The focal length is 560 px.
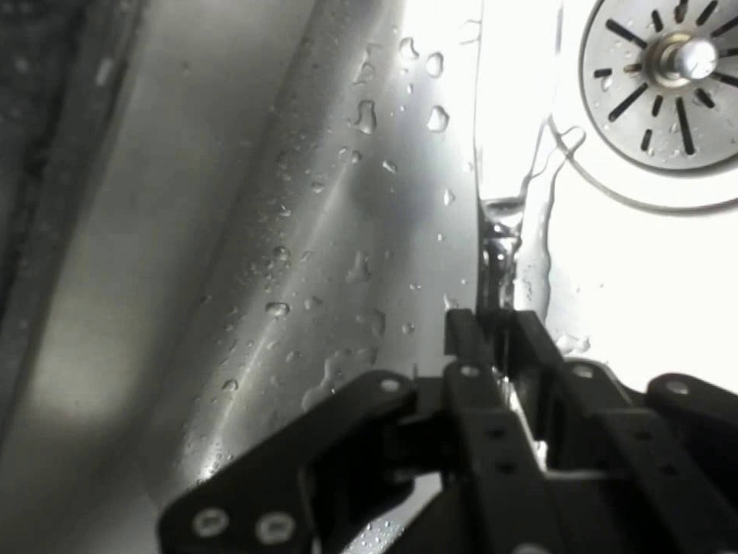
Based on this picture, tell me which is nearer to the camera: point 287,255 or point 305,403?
point 287,255

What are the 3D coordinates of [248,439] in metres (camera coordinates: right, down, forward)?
(-0.054, 0.074, 0.259)

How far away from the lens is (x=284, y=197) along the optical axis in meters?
0.221

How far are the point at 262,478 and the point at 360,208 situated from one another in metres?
0.147

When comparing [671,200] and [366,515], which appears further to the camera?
[671,200]

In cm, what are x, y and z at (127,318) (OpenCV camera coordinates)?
(-6.8, 1.2, 16.3)

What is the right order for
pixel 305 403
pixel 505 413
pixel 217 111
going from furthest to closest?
pixel 305 403, pixel 217 111, pixel 505 413

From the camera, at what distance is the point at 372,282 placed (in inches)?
9.23

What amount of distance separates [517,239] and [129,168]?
98 millimetres

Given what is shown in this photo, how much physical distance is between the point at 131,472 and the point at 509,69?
8.00 inches

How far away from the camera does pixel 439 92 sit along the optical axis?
20.9 centimetres

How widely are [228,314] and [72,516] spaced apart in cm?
8.6

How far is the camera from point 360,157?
0.718 feet

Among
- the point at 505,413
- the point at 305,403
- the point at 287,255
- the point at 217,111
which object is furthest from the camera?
the point at 305,403

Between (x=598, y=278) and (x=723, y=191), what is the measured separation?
2.19 inches

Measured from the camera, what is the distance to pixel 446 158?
21.6 centimetres

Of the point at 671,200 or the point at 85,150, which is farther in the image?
the point at 671,200

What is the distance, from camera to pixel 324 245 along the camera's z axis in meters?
0.231

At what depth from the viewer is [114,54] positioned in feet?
0.327

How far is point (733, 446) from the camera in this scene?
10.4 centimetres

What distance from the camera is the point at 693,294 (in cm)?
22.0

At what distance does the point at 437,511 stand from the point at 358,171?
0.155m

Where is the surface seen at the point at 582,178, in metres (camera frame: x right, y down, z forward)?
(0.082, -0.038, 0.214)
